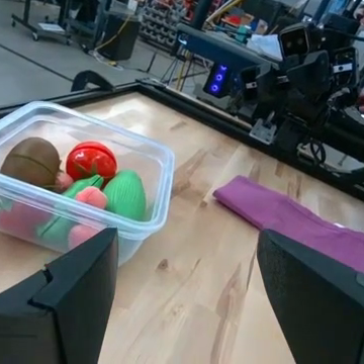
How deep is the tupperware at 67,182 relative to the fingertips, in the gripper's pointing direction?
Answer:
0.217m.
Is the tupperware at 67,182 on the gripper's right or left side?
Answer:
Left.
